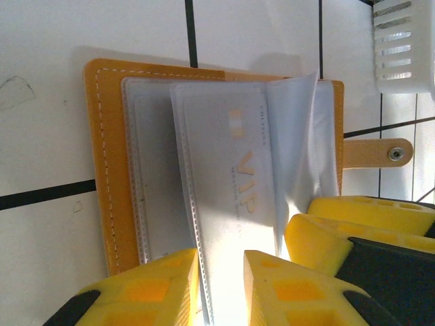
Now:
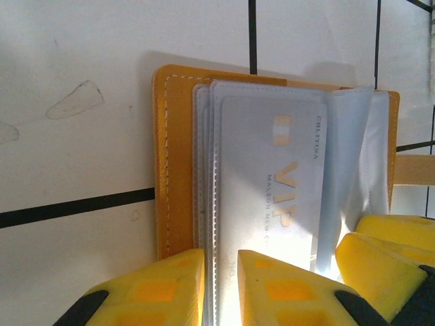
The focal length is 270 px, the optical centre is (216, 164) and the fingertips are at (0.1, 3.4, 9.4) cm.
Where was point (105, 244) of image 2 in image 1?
[46, 236]
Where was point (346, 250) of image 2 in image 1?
[292, 230]
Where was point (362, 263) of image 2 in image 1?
[304, 239]
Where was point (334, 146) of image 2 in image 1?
[278, 133]
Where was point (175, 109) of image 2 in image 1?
[108, 101]
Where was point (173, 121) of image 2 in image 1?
[107, 113]
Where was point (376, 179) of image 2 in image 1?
[325, 164]
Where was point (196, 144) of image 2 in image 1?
[130, 134]
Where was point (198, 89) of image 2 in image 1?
[126, 81]
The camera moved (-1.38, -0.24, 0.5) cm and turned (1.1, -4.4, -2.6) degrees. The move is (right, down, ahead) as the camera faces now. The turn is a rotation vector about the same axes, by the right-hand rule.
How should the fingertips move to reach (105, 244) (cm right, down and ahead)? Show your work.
Match in image 1: (46, 236)
Lens distortion: small
Corrected for the turn = (46, 236) rotated by (-1.1, 4.4, 2.6) degrees = (70, 231)
Disparity in x = 70 - 105 = -35 px
Pixels from centre = 70 - 216 = -146 px
Depth = (focal length * move right - pixels from centre * move ahead) / disparity = (270 * (-1.38) - (-146) * 0.5) / (-35) = (-372.6 - (-73)) / (-35) = -299.6 / (-35) = 8.6 cm
Right of the camera = (x - centre x) * depth / focal length = (105 - 216) * 8.6 / 270 = -3.5 cm
Down from the camera = (y - centre y) * depth / focal length = (244 - 164) * 8.6 / 270 = 2.5 cm
Offset = (right, down, depth) - fingertips = (-3.5, 2.5, 8.6) - (0.1, 3.4, 9.4) = (-3.6, -0.9, -0.8) cm
Would closing now pinch that exact spot? maybe
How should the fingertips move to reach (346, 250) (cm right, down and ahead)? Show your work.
Match in image 1: (292, 230)
Lens distortion: small
Corrected for the turn = (292, 230) rotated by (-1.1, 4.4, 2.6) degrees = (312, 241)
Disparity in x = 312 - 346 = -34 px
Pixels from centre = 312 - 216 = 96 px
Depth = (focal length * move right - pixels from centre * move ahead) / disparity = (270 * (-1.38) - 96 * 0.5) / (-34) = (-372.6 - 48) / (-34) = -420.6 / (-34) = 12.4 cm
Right of the camera = (x - centre x) * depth / focal length = (346 - 216) * 12.4 / 270 = 6.0 cm
Down from the camera = (y - centre y) * depth / focal length = (250 - 164) * 12.4 / 270 = 3.9 cm
Offset = (right, down, depth) - fingertips = (6.0, 3.9, 12.4) - (0.1, 3.4, 9.4) = (5.9, 0.5, 3.0) cm
Would closing now pinch that exact spot? no
